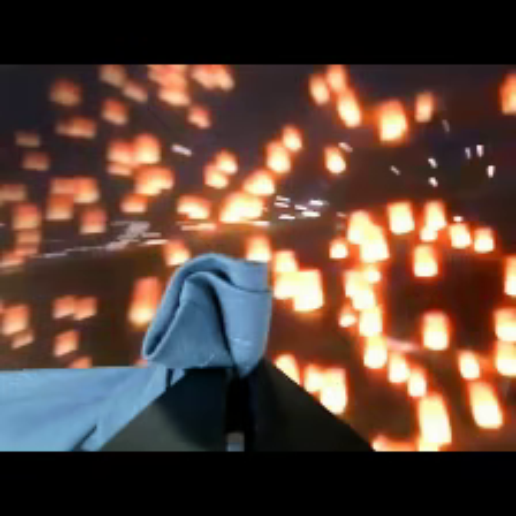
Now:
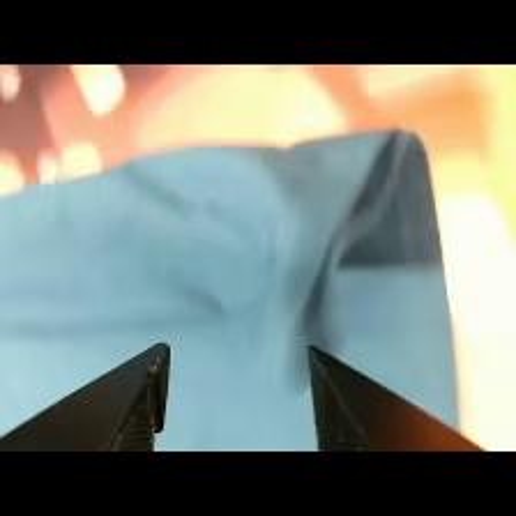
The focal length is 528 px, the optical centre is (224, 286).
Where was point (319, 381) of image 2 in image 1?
on the gripper
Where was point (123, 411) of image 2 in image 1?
on the gripper
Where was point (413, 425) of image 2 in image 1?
on the gripper
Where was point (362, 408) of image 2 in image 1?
on the gripper
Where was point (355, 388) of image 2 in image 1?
on the gripper
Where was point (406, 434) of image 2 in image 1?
on the gripper
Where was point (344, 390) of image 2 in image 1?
on the gripper
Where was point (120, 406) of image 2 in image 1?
on the gripper
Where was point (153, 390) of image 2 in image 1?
on the gripper
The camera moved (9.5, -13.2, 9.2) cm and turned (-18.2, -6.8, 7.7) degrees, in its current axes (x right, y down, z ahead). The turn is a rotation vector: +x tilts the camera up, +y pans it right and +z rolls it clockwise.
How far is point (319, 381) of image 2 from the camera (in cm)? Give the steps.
Same point in image 1: it moves with the camera, so can't triangulate
Depth by eye ≈ 14.5 cm
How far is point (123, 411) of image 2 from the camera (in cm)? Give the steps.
Same point in image 1: it moves with the camera, so can't triangulate
Depth by eye ≈ 12.4 cm
